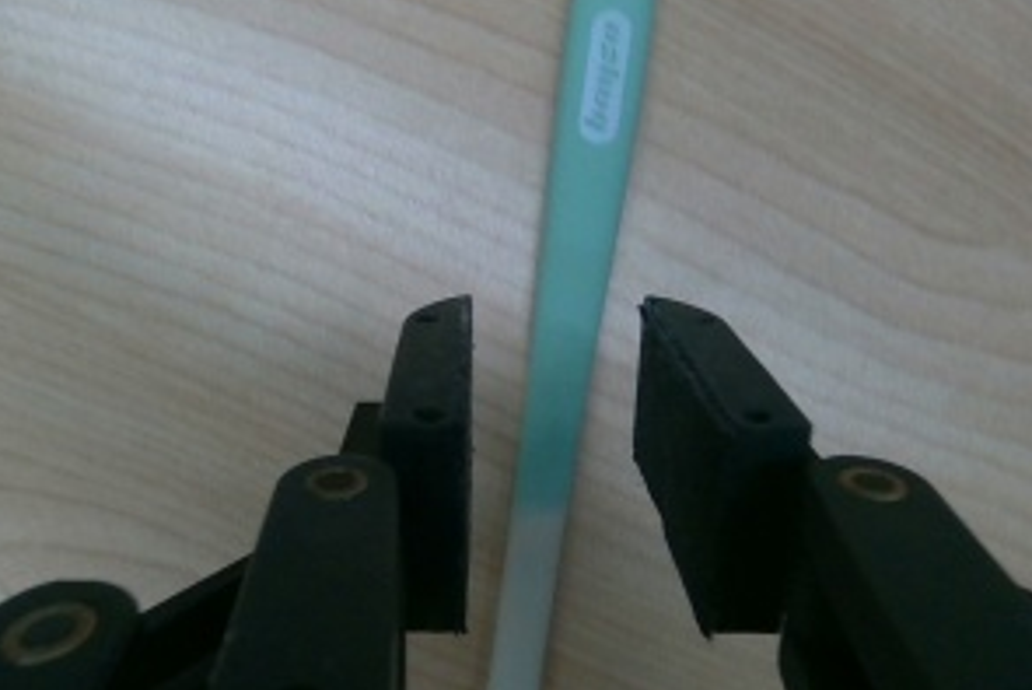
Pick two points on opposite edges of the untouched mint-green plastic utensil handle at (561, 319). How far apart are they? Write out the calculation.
Actual size ~ 1.2 cm
Endpoints: (532, 315), (598, 325)
Apparent size = sqrt((598 - 532)**2 + (325 - 315)**2) = 67 px
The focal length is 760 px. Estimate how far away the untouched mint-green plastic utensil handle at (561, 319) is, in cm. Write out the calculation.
Distance = focal length * actual size / apparent size = 760 * 1.2 / 67 = 13.6 cm
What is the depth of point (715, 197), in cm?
14.4
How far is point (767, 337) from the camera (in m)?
0.143
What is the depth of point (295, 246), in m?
0.139
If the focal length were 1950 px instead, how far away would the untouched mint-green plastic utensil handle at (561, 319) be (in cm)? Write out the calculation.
Distance = focal length * actual size / apparent size = 1950 * 1.2 / 67 = 34.9 cm
